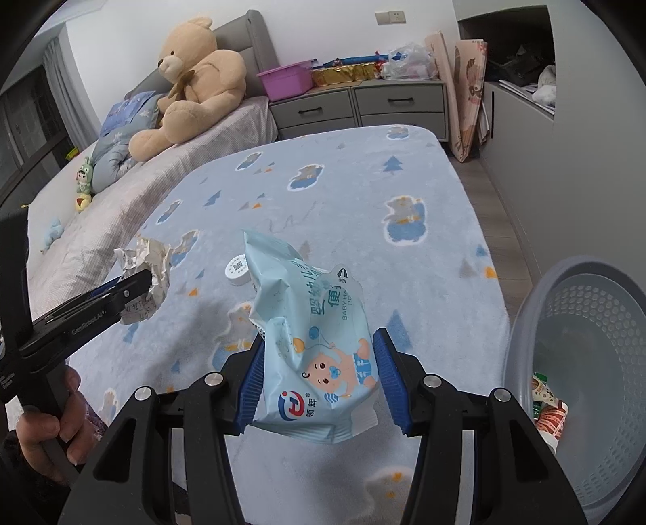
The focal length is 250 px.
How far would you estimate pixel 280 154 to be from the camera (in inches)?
20.01

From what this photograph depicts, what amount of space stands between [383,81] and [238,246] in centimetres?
120.1

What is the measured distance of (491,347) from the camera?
6.28 inches

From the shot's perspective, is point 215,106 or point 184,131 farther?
point 215,106

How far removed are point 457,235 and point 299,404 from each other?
242 mm

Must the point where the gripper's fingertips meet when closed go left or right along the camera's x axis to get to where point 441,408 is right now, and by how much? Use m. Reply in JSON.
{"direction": "right", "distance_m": 0.034}

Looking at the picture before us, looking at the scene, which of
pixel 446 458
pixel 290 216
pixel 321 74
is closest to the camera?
pixel 446 458

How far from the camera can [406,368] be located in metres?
0.082

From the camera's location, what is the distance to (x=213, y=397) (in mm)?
65

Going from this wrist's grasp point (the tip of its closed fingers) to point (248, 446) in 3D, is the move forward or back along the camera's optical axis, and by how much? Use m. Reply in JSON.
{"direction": "forward", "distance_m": 0.026}

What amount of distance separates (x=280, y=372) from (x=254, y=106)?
131.6 centimetres

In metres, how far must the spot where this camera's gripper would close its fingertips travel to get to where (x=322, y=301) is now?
0.032

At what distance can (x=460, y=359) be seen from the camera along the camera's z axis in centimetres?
16.3

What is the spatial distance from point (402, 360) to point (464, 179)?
124.9 cm

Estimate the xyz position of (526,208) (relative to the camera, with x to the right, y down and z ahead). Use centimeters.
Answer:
(71.7, -21.6, 63.6)

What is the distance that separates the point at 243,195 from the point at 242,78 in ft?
3.215

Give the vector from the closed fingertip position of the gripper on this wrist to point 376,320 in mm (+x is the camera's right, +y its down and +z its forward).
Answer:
(44, 6, 77)

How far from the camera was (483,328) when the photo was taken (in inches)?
6.77

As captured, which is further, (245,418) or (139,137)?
(139,137)

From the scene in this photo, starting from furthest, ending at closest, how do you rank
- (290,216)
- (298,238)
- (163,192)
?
(163,192) → (290,216) → (298,238)

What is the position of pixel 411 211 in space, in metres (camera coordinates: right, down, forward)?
(0.107, -0.071, 0.283)

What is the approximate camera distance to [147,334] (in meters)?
0.260

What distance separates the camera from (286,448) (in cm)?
15.1

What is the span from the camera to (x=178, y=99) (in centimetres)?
96.4

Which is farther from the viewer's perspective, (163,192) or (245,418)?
(163,192)

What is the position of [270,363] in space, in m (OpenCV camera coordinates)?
(-0.020, 0.035, 0.088)

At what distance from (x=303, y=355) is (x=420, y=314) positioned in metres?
0.138
